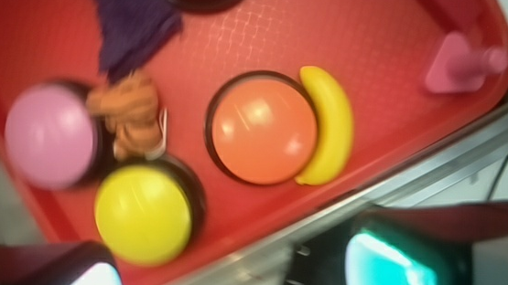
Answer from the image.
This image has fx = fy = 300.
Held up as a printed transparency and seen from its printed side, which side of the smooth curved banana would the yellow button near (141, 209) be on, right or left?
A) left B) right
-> A)
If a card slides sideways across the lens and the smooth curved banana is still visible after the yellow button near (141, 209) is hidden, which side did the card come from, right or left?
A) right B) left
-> B)
